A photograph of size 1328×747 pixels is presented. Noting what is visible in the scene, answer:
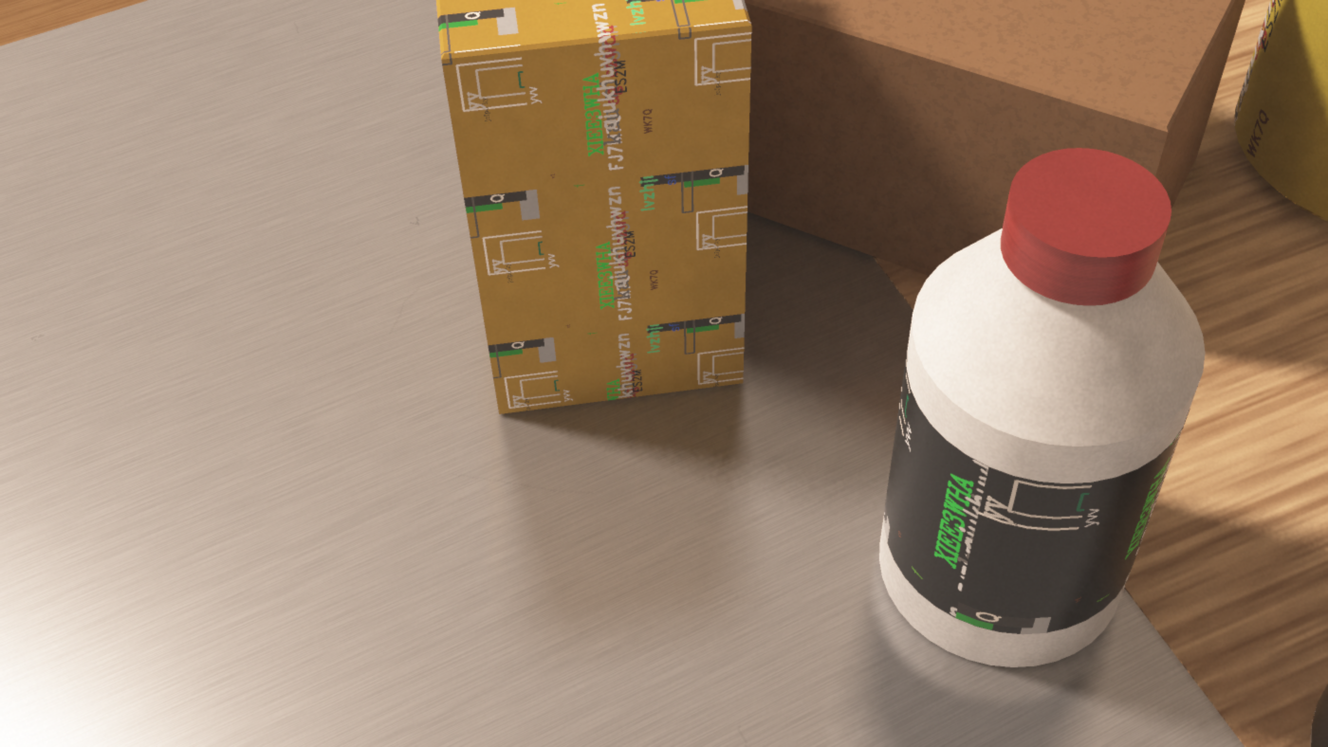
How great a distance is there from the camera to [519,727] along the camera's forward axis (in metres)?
0.365

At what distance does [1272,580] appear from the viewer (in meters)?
0.385

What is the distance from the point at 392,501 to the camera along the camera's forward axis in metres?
0.408

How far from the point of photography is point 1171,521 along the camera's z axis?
0.397 metres

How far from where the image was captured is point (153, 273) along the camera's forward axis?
18.25 inches

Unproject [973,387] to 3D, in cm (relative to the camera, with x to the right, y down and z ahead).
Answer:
(6.1, 0.3, 31.2)

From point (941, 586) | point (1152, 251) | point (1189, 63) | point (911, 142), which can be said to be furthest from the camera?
point (911, 142)

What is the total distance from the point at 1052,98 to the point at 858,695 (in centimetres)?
15.3

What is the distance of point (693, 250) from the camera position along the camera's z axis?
15.29 inches

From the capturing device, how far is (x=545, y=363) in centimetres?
41.2

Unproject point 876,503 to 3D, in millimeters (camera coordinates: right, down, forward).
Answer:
(54, 33, 404)

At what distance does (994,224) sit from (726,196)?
0.091 meters

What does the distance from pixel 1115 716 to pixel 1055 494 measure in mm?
75

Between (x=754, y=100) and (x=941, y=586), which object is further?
(x=754, y=100)

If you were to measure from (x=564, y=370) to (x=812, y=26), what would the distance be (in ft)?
0.363

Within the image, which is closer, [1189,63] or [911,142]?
[1189,63]

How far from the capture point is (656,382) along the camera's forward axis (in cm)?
42.4

